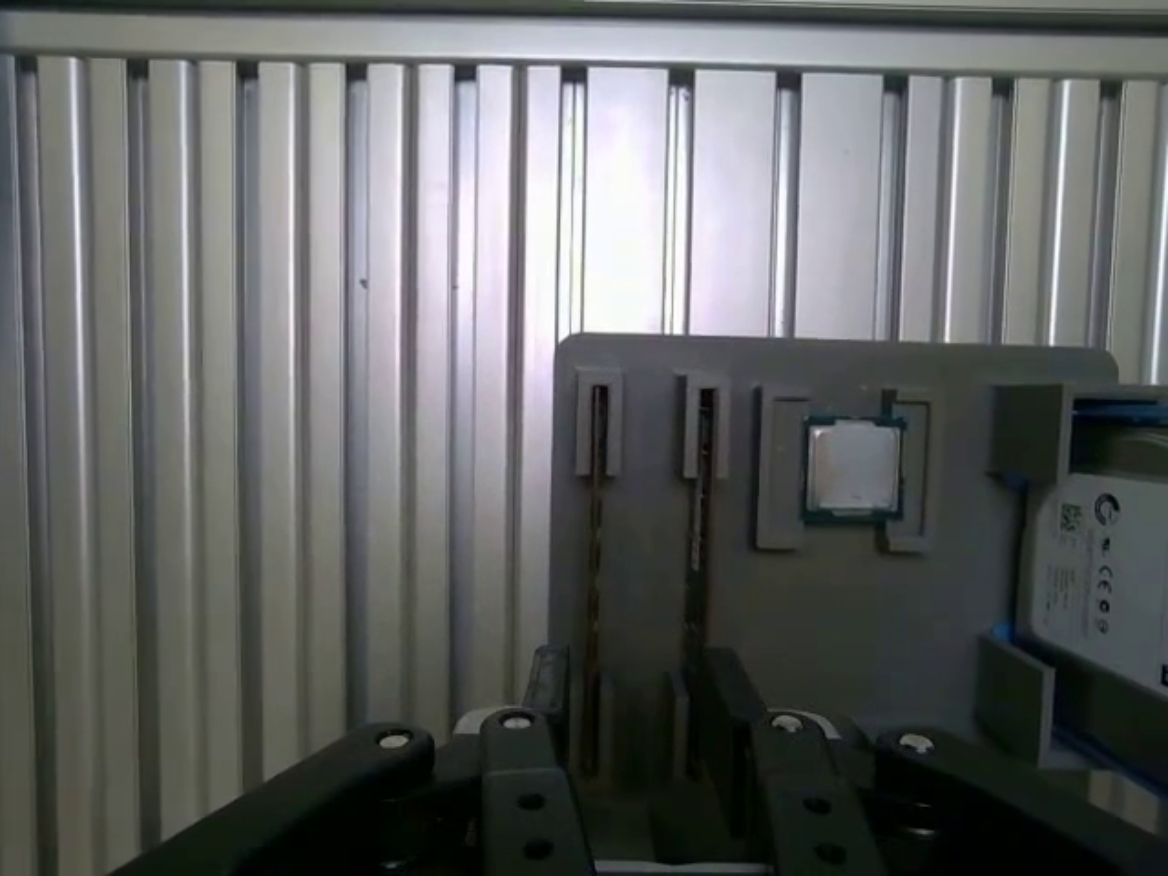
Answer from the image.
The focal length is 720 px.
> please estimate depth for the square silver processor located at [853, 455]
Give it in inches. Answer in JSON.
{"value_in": 10}
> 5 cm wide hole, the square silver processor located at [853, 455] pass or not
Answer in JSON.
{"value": true}
